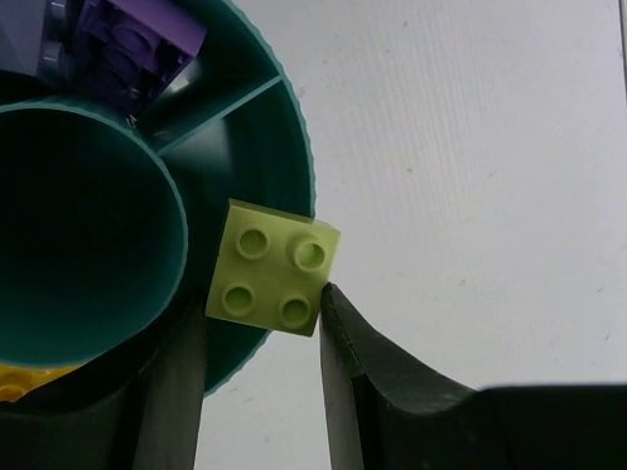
the surface at (398, 422) z-depth = 47 mm.
true distance the surface at (206, 290) to the surface at (597, 334) = 353 mm.
d(the surface at (123, 434), the surface at (270, 398)) = 231 mm.
larger camera distance the surface at (123, 434) or the surface at (597, 334) = The surface at (597, 334).
farther of the surface at (43, 296) and the surface at (270, 398) = The surface at (270, 398).
the surface at (206, 290)/the surface at (525, 345) farther from lens = The surface at (525, 345).
the surface at (43, 296) to the surface at (525, 345) dist = 321 mm.
